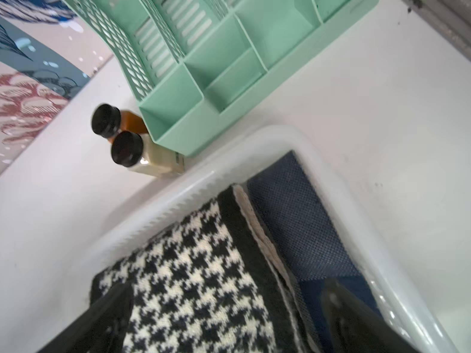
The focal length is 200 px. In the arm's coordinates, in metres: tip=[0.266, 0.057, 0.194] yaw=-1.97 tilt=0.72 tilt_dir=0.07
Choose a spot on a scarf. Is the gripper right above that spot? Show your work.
Scarf: at (193, 280)
Where the gripper would land: (261, 260)
Offset right in the picture ~ -0.066 m
Offset up in the picture ~ -0.024 m
Picture right, in the arm's axes = (cos(yaw), sin(yaw)) = (cos(-1.97), sin(-1.97)) = (-0.389, -0.921)
Picture up, in the arm's axes = (-sin(yaw), cos(yaw)) = (0.921, -0.389)
Move = offset right * picture right + offset up * picture up = -0.066 * (-0.389, -0.921) + (-0.024) * (0.921, -0.389) = (0.004, 0.070) m
New position = tip + move = (0.266, 0.057) + (0.004, 0.070) = (0.270, 0.127) m
Distance to move = sqrt(0.004**2 + 0.070**2) = 0.070 m
Lined up (within 0.02 m)? 0.070 >= 0.02, so no
